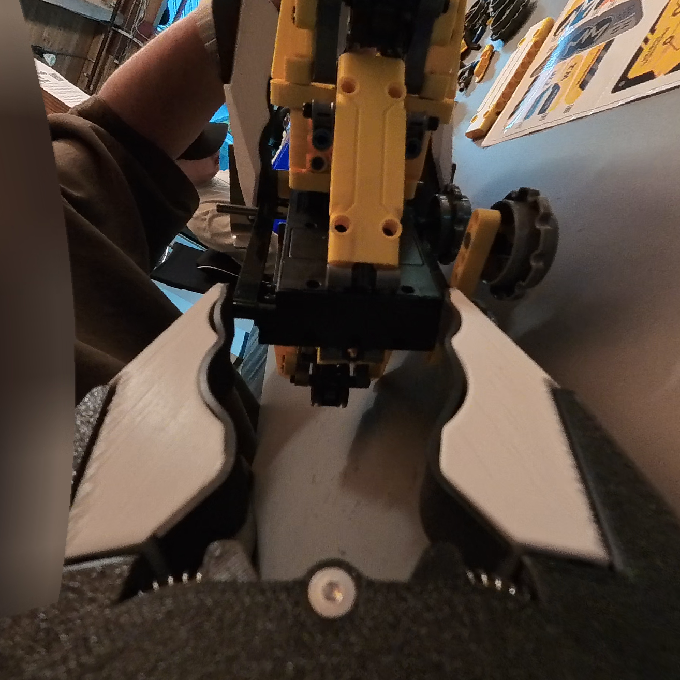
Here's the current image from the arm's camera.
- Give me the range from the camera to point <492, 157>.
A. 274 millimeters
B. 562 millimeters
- A
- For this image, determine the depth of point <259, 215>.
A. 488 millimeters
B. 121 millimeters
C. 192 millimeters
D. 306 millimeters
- C
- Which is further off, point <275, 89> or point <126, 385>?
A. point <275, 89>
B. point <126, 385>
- A
